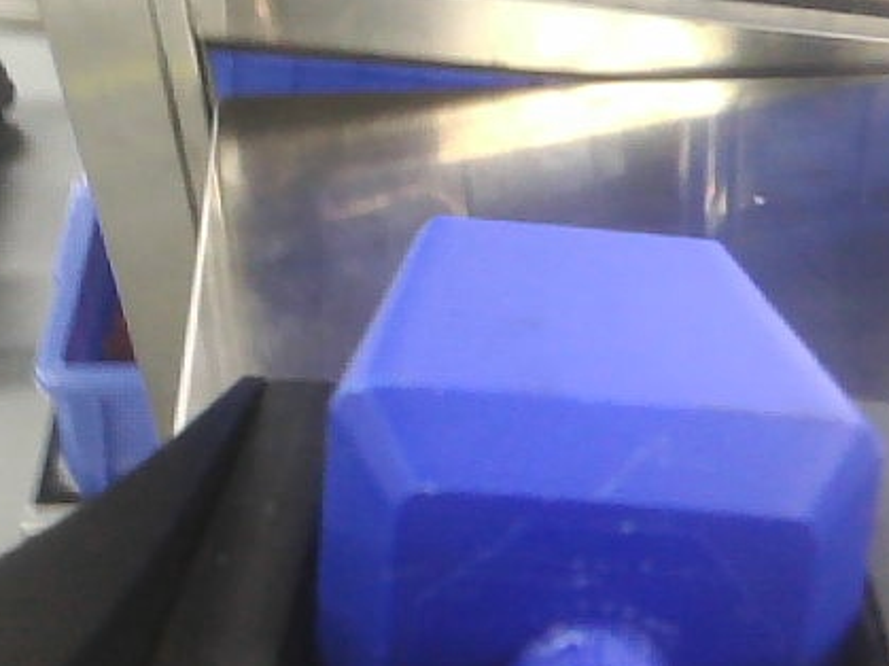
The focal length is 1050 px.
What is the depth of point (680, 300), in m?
0.109
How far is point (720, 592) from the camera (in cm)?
7.5
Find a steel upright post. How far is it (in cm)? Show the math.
Position in the image: (98, 98)
Edge pixels: (68, 110), (206, 75)
Size in the image = √((206 - 68)² + (110 - 75)²) = 142 px
Physical size ≈ 6.6 cm
Depth = focal length · physical size / size in the image = 1050 · 6.6 / 142 = 48.8 cm
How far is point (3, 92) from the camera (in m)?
1.738
